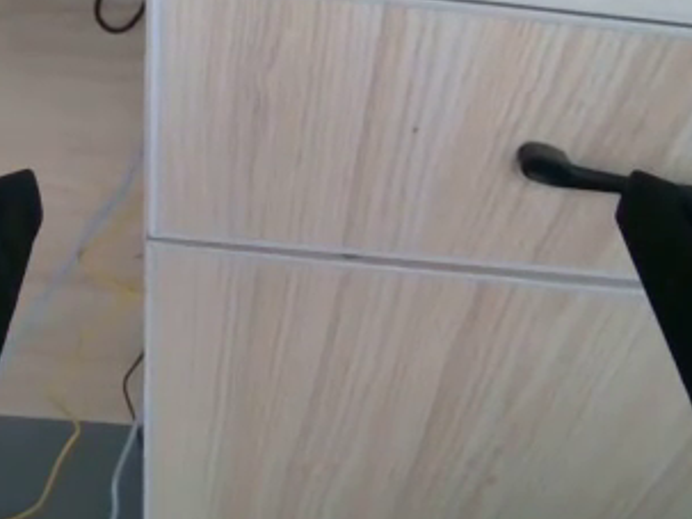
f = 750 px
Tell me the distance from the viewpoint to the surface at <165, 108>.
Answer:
Approximately 307 mm
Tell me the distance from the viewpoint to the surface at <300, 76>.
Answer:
Approximately 302 mm
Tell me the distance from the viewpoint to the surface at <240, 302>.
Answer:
Approximately 389 mm
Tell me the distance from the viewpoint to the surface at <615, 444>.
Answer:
Approximately 495 mm
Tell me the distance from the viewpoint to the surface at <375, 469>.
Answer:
Approximately 497 mm
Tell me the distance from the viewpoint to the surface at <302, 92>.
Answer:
Approximately 307 mm
